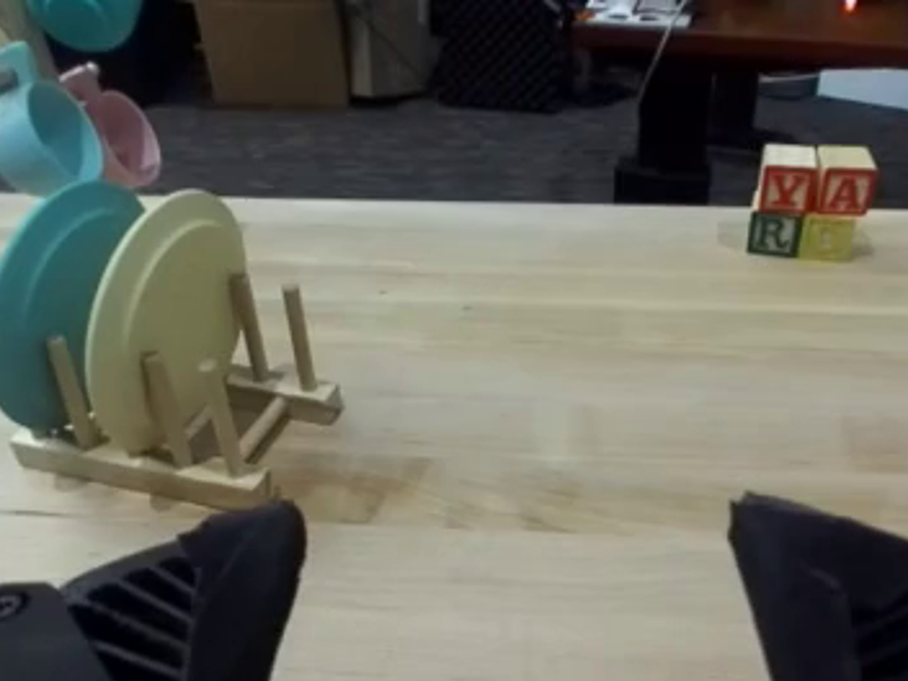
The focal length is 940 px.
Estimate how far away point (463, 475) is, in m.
0.431
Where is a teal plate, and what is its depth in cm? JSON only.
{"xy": [39, 305], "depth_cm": 38.1}
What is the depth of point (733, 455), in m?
0.440
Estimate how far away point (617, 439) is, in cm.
44.9
